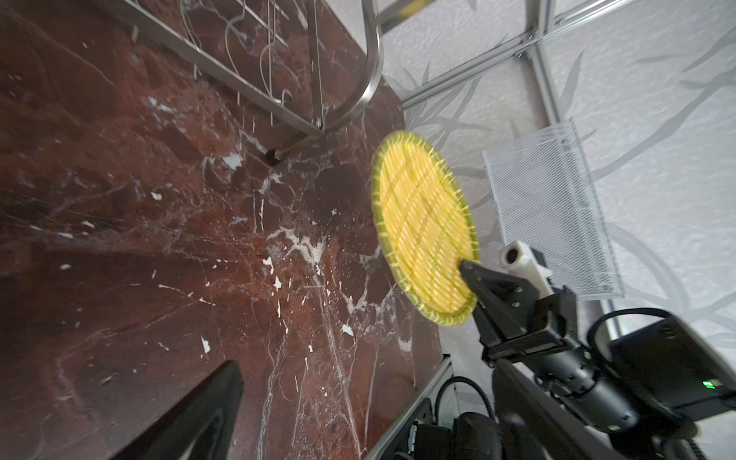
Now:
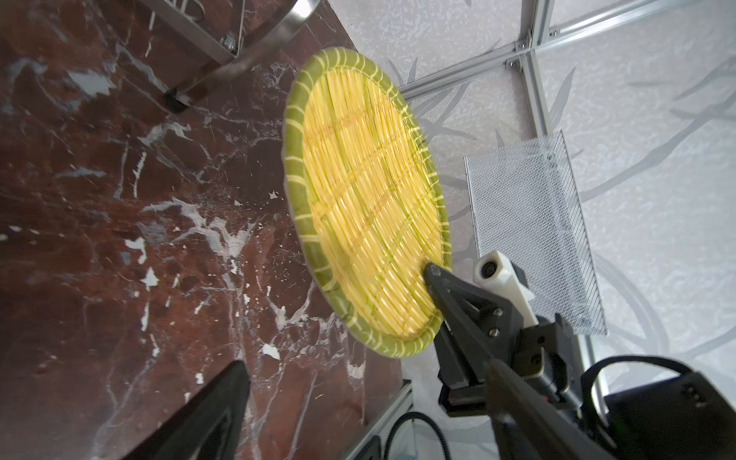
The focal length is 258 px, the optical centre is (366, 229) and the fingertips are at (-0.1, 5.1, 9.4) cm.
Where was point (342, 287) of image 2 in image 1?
[412, 288]
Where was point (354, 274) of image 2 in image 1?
[416, 278]
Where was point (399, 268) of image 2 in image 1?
[442, 268]
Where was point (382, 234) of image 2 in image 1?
[427, 247]
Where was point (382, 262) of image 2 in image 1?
[430, 266]
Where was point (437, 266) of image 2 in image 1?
[469, 261]
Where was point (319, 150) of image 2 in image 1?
[387, 208]
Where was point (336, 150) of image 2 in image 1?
[394, 202]
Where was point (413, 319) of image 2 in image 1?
[455, 301]
